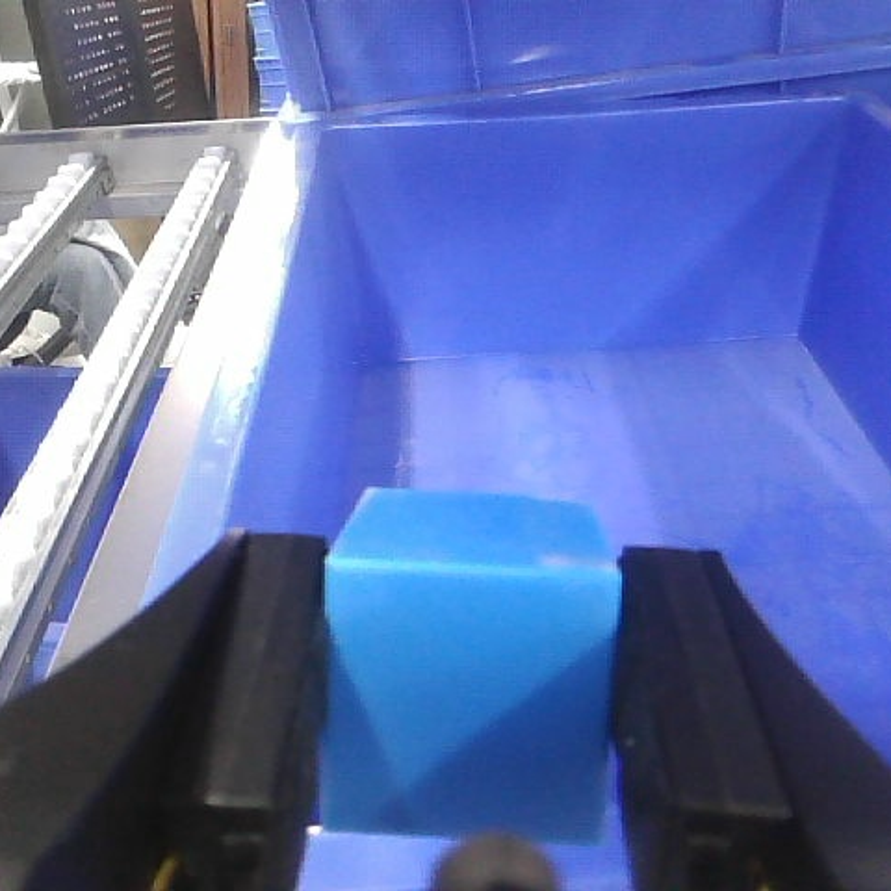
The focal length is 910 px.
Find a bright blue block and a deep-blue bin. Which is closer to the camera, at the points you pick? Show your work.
Bright blue block: pixel (468, 650), depth ≈ 10.3 cm
Deep-blue bin: pixel (658, 446), depth ≈ 55.3 cm
Compare the depths: 10.3 < 55.3
Closer: bright blue block
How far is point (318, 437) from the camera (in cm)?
46.1
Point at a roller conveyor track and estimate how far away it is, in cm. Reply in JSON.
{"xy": [84, 411], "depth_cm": 62.6}
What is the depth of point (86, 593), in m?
0.312
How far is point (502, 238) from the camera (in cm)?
59.2
